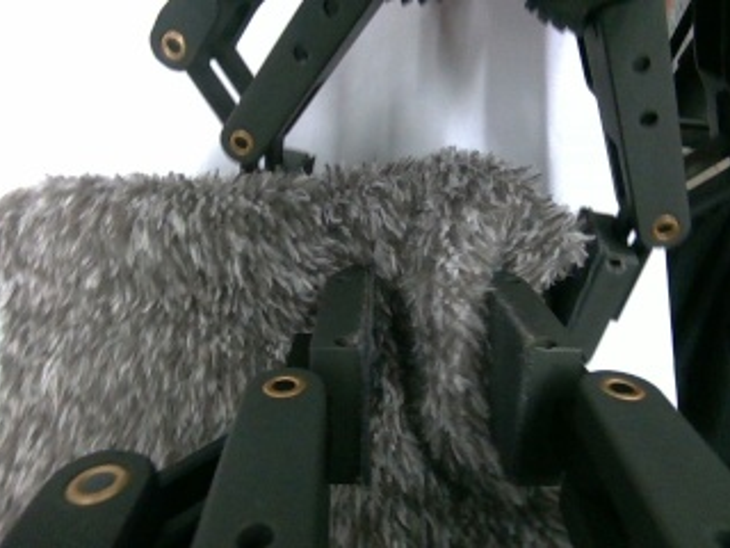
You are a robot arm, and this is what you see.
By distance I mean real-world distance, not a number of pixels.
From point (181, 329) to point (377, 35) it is 0.121 meters.
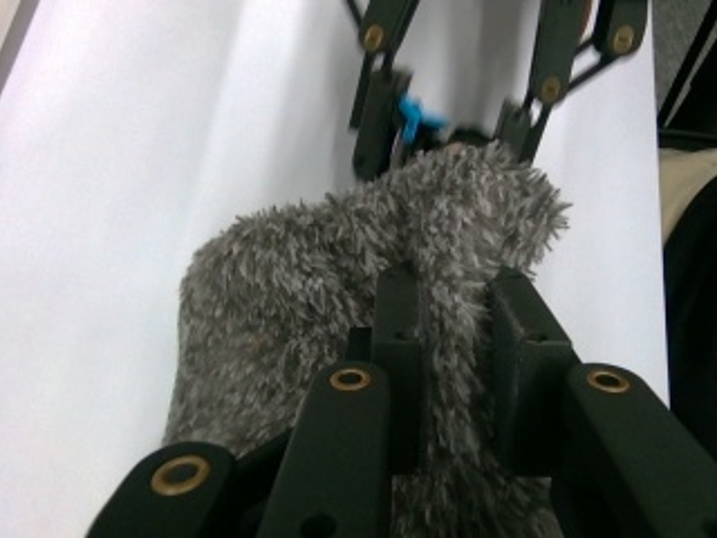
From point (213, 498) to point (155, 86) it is 0.203 meters.
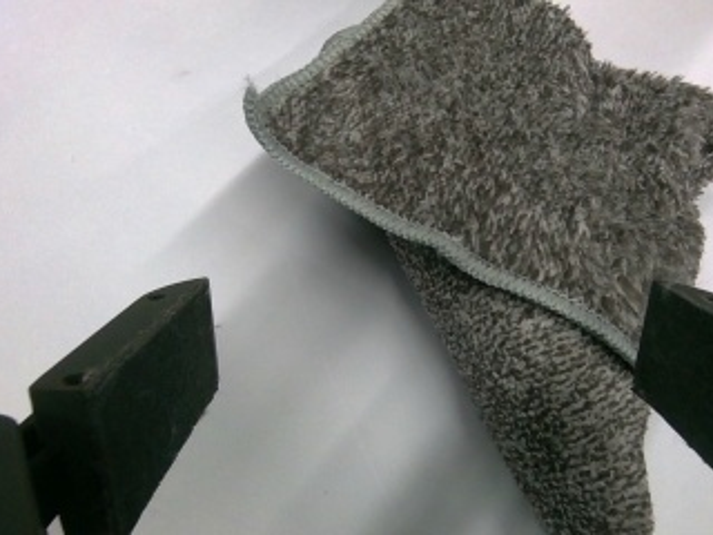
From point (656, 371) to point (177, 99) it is 0.191 meters.
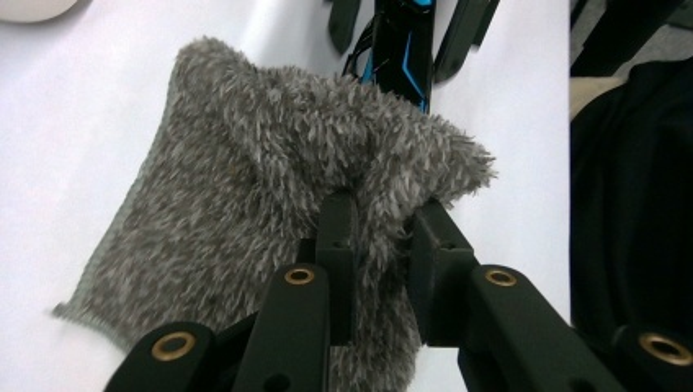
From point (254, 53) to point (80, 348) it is 0.168 meters.
